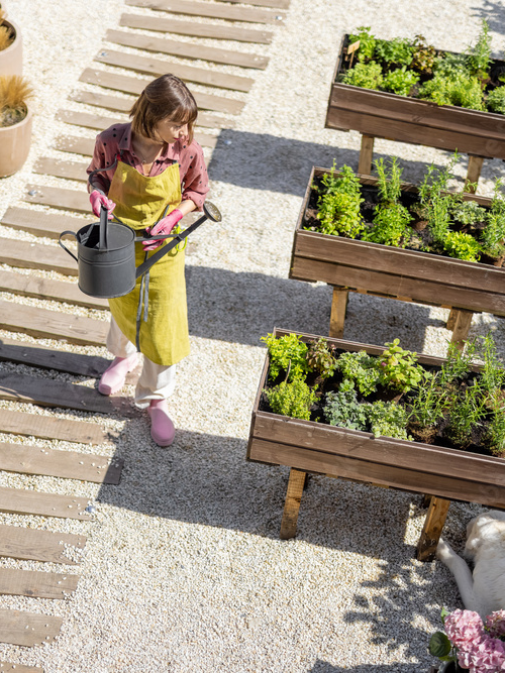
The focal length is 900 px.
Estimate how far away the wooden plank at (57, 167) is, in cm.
631.6
